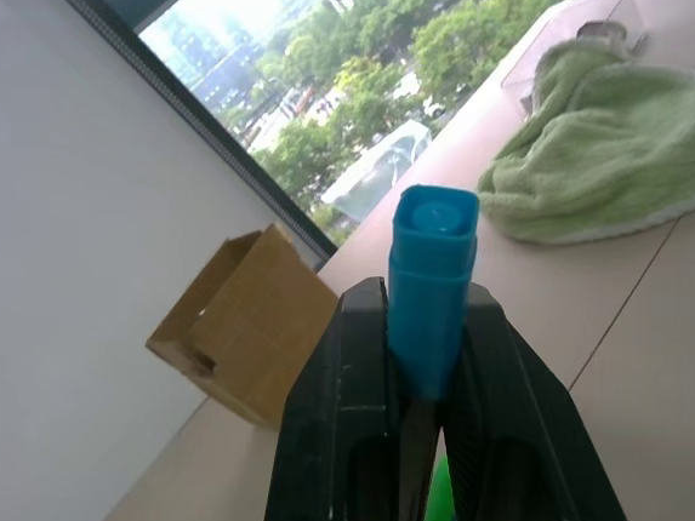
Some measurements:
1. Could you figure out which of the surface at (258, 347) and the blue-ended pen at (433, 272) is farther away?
The surface at (258, 347).
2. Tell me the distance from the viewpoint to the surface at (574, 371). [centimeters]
Around 28.0 centimeters.
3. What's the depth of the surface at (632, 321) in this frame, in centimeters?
Around 27.9 centimeters.
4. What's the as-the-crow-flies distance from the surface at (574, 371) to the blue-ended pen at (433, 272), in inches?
Around 10.2 inches.
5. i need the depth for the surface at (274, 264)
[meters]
Around 0.389 meters.
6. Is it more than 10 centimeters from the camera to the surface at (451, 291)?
No.
